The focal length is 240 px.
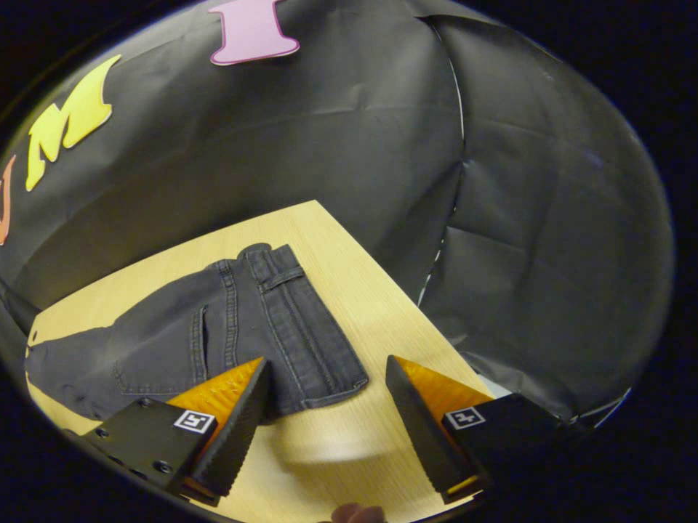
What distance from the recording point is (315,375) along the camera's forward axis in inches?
6.20

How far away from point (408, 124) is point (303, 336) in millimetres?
534

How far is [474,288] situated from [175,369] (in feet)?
2.561

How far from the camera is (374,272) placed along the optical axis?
277 millimetres

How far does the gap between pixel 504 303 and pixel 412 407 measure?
71.5cm

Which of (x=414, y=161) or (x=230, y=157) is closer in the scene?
(x=230, y=157)

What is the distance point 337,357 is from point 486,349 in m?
0.827

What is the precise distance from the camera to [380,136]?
45.0 centimetres

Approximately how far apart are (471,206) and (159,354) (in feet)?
2.419

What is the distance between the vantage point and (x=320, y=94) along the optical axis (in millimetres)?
351

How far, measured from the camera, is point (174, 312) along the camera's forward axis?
0.213 metres

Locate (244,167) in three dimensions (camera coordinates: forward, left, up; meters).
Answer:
(0.388, 0.195, 0.208)

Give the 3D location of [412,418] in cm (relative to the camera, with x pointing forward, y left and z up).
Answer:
(8.6, -3.3, -8.5)

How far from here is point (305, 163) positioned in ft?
1.427

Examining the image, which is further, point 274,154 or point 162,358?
point 274,154

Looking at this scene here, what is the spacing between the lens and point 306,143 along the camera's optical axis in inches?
16.07

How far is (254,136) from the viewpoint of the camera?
14.15 inches

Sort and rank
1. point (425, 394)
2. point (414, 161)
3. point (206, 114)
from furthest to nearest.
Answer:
point (414, 161) > point (206, 114) > point (425, 394)

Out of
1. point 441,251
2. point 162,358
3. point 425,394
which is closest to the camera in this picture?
point 425,394

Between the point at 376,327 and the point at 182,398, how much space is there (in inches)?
6.79

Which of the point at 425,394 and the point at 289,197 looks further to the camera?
the point at 289,197

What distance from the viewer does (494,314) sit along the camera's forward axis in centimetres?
66.3

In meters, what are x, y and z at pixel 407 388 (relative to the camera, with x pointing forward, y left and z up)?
(0.102, -0.032, -0.073)
